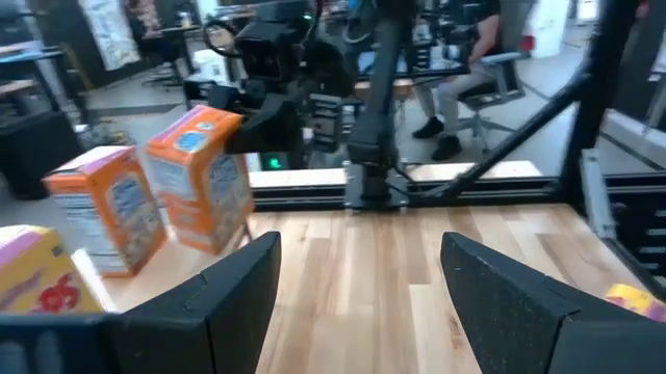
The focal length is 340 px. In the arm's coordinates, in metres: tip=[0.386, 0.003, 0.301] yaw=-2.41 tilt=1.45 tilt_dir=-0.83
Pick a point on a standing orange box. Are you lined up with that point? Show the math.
Standing orange box: at (104, 208)
Where the gripper would land, going straight down: below the picture
Gap right in the picture ≈ -0.234 m
Gap up in the picture ≈ 0.181 m
Picture right, in the arm's axes = (cos(yaw), sin(yaw)) = (cos(-2.41), sin(-2.41)) = (-0.744, -0.668)
Picture up, in the arm's axes = (-sin(yaw), cos(yaw)) = (0.668, -0.744)
Move = gap right × picture right + gap up × picture up = -0.234 × (-0.744, -0.668) + 0.181 × (0.668, -0.744) = (0.295, 0.022) m
Goal = tip + move = (0.386, 0.003) + (0.295, 0.022) = (0.681, 0.025) m
Length of the move = √(0.295² + 0.022²) = 0.296 m
Lined up (within 0.02 m)? 0.296 ≥ 0.02, so no
